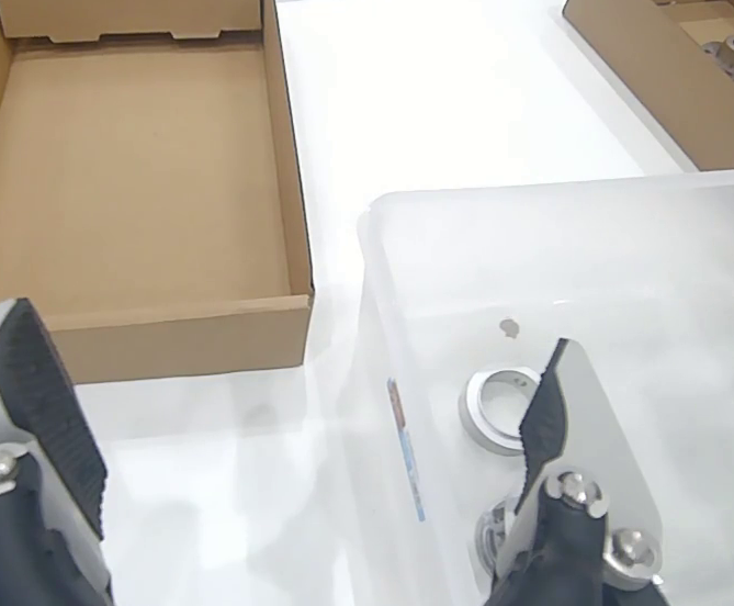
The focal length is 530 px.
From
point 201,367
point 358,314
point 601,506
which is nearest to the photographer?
point 601,506

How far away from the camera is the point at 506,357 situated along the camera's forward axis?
1.028ft

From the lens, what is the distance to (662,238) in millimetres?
332

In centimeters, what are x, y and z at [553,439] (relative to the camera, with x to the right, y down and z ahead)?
(3.4, 2.5, 10.4)

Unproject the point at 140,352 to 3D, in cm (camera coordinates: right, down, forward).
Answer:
(-10.7, 2.4, 23.8)

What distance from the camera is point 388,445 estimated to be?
267 millimetres

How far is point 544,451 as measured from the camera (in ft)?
0.344

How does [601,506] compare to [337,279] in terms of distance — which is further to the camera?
[337,279]

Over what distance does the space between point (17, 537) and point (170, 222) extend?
276mm

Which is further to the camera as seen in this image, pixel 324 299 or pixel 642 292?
pixel 642 292

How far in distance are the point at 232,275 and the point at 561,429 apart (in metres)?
0.237

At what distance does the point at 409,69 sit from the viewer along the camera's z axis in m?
0.433

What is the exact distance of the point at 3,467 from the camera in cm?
7.1

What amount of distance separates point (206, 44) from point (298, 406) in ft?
1.023

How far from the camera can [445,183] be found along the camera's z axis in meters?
0.375

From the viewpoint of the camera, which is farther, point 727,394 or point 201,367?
point 727,394

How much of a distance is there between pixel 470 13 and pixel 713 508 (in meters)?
0.415

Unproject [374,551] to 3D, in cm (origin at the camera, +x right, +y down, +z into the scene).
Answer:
(0.4, 11.6, 24.5)

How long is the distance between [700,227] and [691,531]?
0.166m

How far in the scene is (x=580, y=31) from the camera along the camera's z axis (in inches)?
19.26

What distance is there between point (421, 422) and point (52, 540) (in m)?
0.138

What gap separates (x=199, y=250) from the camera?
1.021 ft

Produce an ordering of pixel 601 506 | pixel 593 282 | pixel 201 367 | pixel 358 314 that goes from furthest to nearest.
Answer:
pixel 593 282
pixel 358 314
pixel 201 367
pixel 601 506
